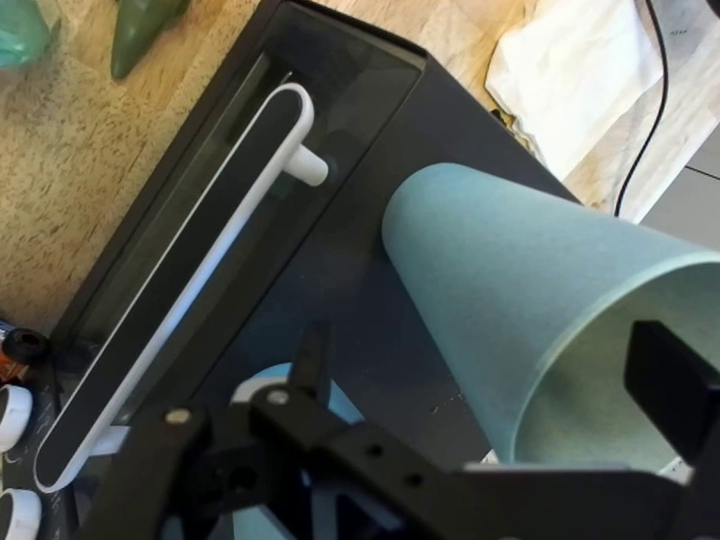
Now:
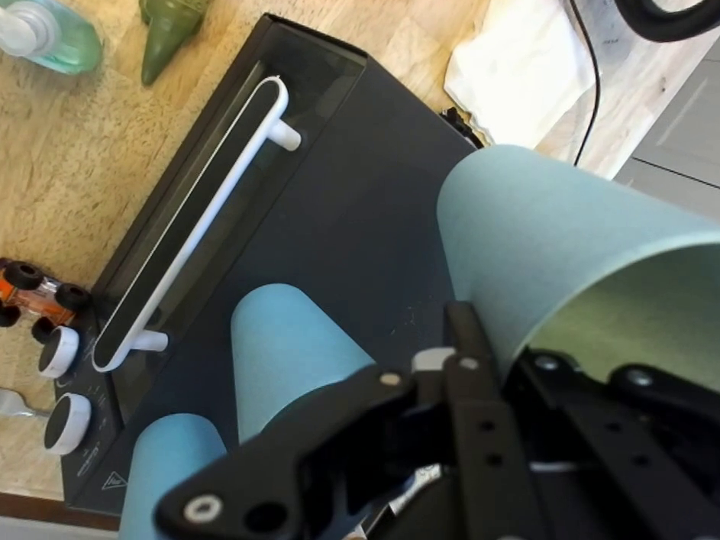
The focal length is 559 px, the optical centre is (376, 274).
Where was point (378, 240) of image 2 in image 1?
hidden
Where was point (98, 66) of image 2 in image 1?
[53, 53]
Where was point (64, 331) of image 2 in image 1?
[13, 392]
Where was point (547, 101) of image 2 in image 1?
[602, 102]
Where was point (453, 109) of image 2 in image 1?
[496, 112]
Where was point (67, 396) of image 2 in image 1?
[10, 494]
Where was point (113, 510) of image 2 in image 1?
out of view
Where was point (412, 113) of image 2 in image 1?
[481, 133]
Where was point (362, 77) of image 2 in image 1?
[418, 85]
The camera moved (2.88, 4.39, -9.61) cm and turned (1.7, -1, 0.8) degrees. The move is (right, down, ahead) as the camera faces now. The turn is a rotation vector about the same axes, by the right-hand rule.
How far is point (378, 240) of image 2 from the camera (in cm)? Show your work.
In image 1: hidden, so can't triangulate
Depth by eye ≈ 37.8 cm
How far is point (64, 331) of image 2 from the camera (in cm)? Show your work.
In image 1: (13, 392)
Lens distortion: small
Without the rotation = (13, 392) rotated by (-1.7, 1, -0.8) degrees = (26, 413)
Shift in y = 413 - 331 = 82 px
Pixels from centre = 413 - 274 = 139 px
Depth = (focal length * move down - pixels from centre * move ahead) / shift = (559 * 4.39 - 139 * (-9.61)) / 82 = (2454.01 - (-1335.79)) / 82 = 3789.8 / 82 = 46.2 cm
